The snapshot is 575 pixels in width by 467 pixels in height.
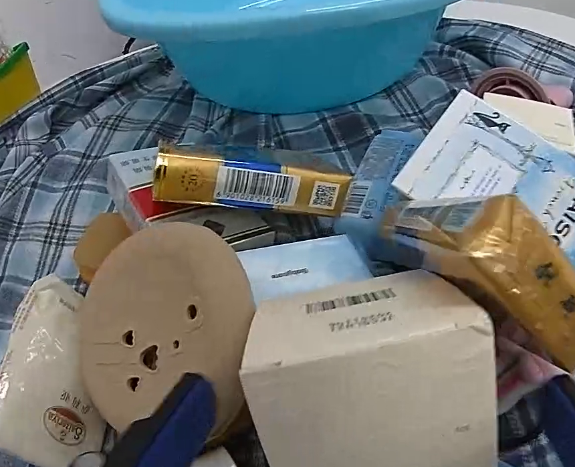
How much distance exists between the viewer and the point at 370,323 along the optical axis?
105 mm

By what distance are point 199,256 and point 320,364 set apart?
0.055 metres

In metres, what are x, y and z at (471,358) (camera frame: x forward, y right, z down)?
(0.093, 0.046, 0.032)

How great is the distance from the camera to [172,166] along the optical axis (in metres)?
0.166

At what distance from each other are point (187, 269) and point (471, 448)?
10.1 centimetres

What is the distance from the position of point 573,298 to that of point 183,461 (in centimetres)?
11.6

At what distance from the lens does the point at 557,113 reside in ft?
0.595

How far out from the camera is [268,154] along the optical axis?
0.191 m

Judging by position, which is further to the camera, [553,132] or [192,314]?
[553,132]

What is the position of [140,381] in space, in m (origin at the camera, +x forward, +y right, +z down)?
(0.133, -0.054, 0.050)

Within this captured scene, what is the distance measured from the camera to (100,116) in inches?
15.38

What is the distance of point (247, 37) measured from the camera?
19.6 centimetres

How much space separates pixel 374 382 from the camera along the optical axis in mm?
96

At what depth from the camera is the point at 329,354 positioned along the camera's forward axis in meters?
0.096

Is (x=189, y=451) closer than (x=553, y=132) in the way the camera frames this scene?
Yes

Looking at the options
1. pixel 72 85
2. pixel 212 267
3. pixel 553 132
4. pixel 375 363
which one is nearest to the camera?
pixel 375 363

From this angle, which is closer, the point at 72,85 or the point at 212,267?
the point at 212,267

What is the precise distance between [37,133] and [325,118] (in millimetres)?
302

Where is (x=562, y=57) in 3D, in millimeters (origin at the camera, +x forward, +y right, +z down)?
(281, 233, -164)

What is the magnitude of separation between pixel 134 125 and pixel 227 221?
18.4 centimetres

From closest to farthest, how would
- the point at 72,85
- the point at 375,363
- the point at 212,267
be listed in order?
the point at 375,363 < the point at 212,267 < the point at 72,85

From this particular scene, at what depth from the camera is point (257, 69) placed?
25.1cm

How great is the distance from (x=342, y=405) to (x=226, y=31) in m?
0.182
